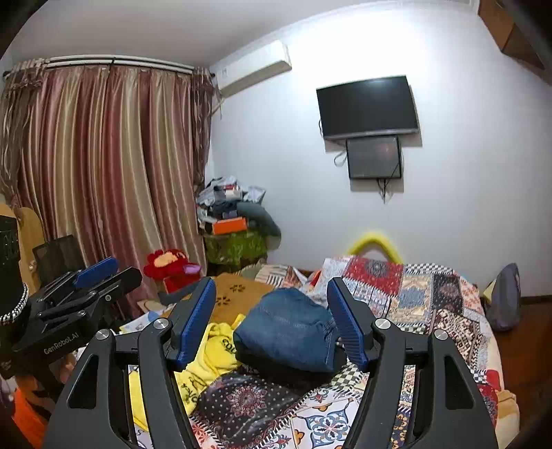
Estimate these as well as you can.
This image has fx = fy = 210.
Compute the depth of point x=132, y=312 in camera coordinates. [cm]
approximately 140 cm
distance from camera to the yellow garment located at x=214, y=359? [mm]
approximately 499 mm
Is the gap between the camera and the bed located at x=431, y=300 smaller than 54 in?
yes
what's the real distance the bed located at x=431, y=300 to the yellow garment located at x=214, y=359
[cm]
approximately 74 cm
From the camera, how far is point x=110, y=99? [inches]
approximately 48 in
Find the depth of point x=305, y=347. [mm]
approximately 415 mm
